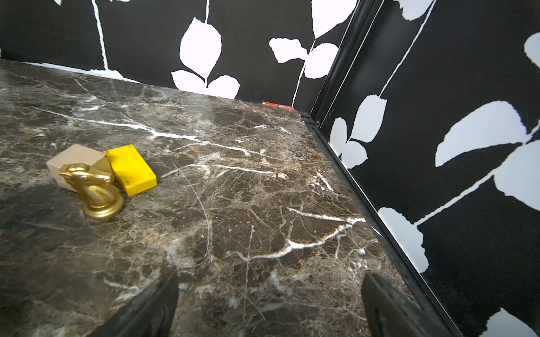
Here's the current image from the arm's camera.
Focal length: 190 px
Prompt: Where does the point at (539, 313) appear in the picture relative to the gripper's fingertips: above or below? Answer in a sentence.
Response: The point at (539, 313) appears below the gripper's fingertips in the picture.

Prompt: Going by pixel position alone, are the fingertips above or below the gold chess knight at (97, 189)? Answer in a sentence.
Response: In the picture, the fingertips are below the gold chess knight at (97, 189).

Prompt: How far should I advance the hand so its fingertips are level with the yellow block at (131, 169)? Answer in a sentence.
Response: Moving straight along its axis, the tool tip reaches the level of the yellow block at (131, 169) after 11.6cm.

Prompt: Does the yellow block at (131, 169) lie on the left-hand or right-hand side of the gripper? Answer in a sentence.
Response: Relative to my fingers, the yellow block at (131, 169) is on my left.

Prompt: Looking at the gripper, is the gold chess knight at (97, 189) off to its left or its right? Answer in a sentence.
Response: To line up with the gold chess knight at (97, 189), the gripper must shift left.

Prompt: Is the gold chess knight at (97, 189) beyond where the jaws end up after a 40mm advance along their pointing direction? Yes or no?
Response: yes

